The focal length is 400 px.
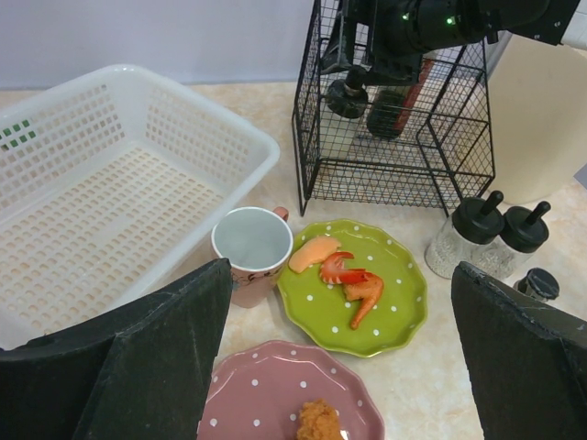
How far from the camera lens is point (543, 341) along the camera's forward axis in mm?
75

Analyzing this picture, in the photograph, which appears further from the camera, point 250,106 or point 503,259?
point 250,106

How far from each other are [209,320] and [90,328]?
4.4 centimetres

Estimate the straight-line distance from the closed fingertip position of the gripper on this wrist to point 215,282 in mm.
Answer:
44

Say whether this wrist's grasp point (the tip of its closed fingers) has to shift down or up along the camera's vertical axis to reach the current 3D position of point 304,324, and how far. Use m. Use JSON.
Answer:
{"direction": "down", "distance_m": 0.100}

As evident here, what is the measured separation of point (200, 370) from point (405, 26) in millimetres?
395

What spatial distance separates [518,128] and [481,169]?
0.090m

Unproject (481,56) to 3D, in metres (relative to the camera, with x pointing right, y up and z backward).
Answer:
(0.285, 0.250, -0.572)

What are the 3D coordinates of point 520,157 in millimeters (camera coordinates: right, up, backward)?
(369, 102, -605)

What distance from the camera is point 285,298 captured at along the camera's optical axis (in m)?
0.464

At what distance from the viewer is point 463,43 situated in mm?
370

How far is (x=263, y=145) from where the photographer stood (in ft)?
1.645

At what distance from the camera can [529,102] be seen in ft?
1.825

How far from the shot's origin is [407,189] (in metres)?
0.646

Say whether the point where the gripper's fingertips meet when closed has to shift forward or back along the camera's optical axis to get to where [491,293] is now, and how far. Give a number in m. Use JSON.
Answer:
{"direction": "back", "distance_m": 0.044}

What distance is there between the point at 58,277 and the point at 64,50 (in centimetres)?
38.6

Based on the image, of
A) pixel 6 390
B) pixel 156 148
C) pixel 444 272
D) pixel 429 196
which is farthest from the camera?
pixel 429 196

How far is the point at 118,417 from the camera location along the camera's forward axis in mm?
80

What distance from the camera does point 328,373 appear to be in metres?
0.424

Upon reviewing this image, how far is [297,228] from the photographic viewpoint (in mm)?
558

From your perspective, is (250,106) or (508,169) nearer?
(508,169)

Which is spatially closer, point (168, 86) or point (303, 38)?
point (168, 86)

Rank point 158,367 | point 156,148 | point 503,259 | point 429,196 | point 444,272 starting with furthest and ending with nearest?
1. point 429,196
2. point 156,148
3. point 444,272
4. point 503,259
5. point 158,367

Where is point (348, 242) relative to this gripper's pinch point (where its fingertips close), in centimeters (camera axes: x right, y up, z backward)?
(6.0, -1.2, -39.7)

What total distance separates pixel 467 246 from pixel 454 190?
0.688ft

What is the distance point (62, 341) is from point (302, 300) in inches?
16.10

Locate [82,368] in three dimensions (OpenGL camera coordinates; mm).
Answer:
(-35, -25, -69)
